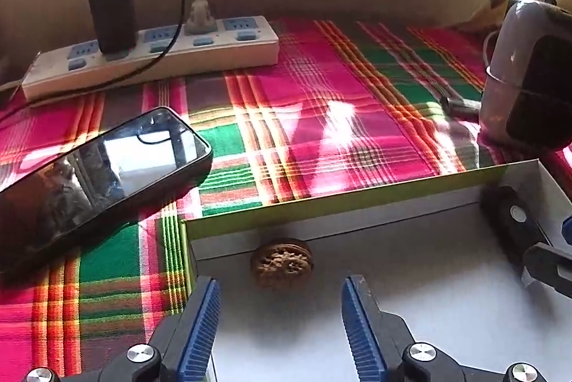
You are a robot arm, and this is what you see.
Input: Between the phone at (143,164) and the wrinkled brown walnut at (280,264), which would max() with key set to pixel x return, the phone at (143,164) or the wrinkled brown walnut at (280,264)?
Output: The wrinkled brown walnut
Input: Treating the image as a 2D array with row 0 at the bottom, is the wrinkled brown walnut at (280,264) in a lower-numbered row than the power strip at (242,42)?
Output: Yes
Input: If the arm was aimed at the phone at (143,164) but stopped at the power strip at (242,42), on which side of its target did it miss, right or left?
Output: Right
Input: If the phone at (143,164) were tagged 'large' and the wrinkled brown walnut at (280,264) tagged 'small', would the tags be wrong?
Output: No
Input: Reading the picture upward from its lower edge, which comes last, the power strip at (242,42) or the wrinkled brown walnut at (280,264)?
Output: The power strip
